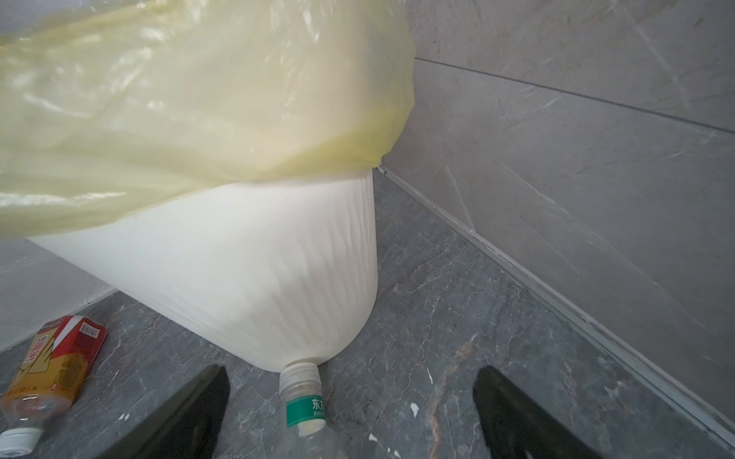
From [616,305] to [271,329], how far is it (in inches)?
14.51

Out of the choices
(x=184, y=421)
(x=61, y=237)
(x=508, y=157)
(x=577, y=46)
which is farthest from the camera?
(x=508, y=157)

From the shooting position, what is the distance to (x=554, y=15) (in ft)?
0.718

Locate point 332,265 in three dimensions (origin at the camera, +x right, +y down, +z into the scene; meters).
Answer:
(-0.015, 0.025, 0.196)

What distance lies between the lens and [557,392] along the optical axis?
0.241 meters

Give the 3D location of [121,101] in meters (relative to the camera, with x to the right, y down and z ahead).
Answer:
(-0.062, -0.033, 0.070)

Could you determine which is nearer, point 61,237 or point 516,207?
point 61,237

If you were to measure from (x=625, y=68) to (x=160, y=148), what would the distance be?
1.012ft

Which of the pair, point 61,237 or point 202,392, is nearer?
point 202,392

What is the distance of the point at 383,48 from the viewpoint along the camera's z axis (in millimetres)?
110

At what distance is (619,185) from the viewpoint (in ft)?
0.770

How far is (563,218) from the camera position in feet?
0.962

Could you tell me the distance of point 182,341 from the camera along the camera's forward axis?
1.139 feet

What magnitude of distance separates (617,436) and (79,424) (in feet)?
1.809

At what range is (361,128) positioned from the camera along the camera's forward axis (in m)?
0.118

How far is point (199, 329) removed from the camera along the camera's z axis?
0.198 meters

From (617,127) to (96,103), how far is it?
13.11 inches

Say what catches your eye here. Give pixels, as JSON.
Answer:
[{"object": "clear green-banded bottle", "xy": [304, 409]}]
